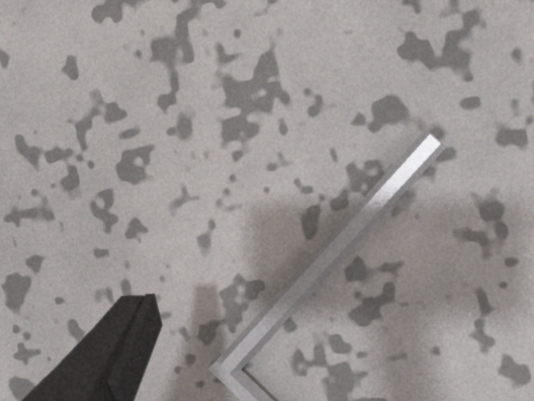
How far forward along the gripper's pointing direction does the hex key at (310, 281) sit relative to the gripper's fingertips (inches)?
approx. 0.9 inches
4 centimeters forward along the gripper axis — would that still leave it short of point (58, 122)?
yes
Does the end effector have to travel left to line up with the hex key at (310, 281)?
yes
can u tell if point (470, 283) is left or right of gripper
right
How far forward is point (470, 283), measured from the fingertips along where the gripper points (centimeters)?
approx. 2.2 centimeters
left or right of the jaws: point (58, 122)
left
